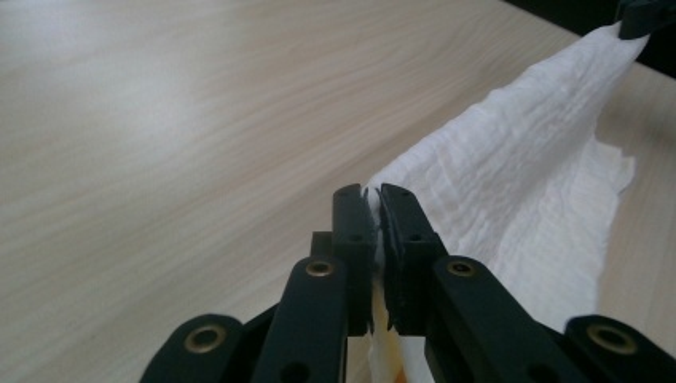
- In this image, which is closer: the point at 351,238 or the point at 155,249?
- Closer: the point at 351,238
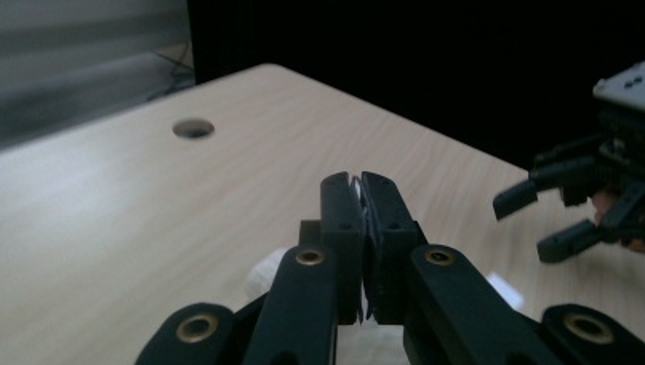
- In this image, which is closer: the point at 295,76 or the point at 572,276?
- Closer: the point at 572,276
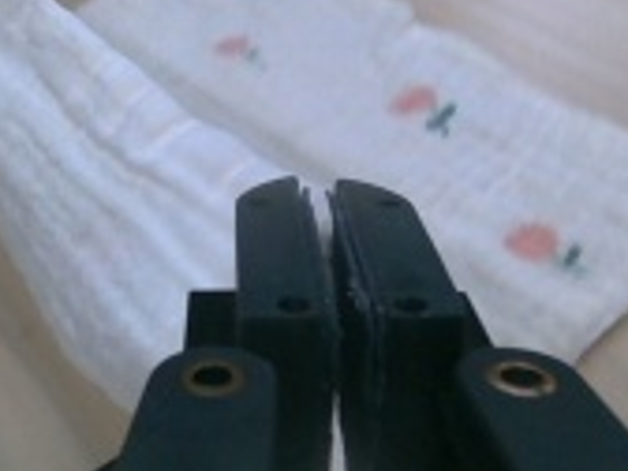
- In this image, which is closer: the point at 413,330 or the point at 114,428?
- Closer: the point at 413,330
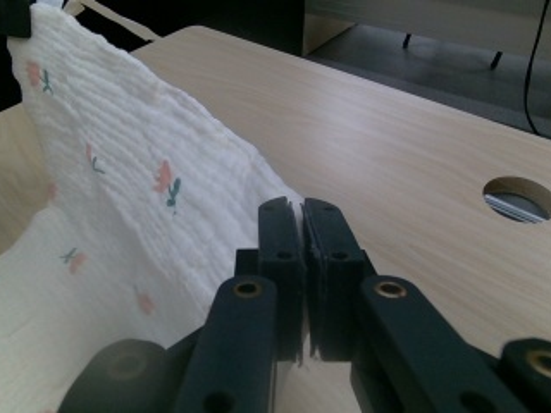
- In this image, which is closer: the point at 71,26 or the point at 512,67?
- Closer: the point at 71,26
